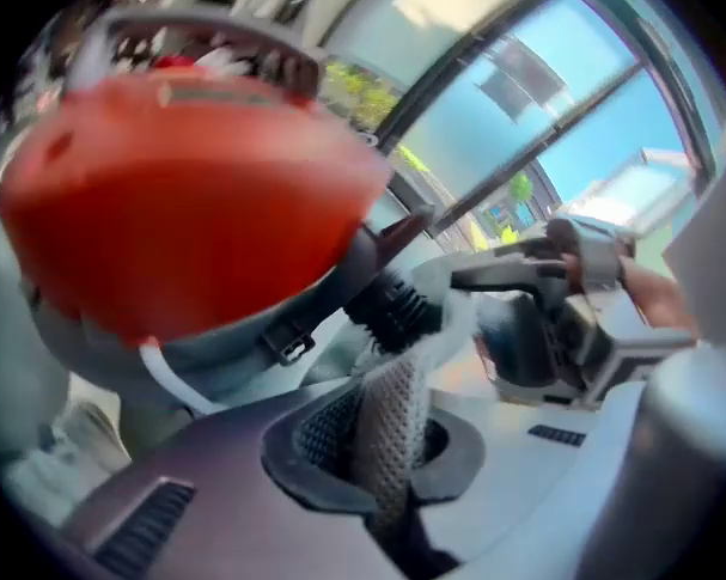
Q: How much farther off is pixel x=463, y=152 than pixel x=525, y=286? I need it in meters.
A: 0.814 m
Q: Depth-wise, pixel x=474, y=196 or pixel x=457, y=238: which comes first?
A: pixel x=474, y=196
Q: what's the real distance pixel x=398, y=169 to pixel x=402, y=142
I need it in meters.
A: 0.191 m
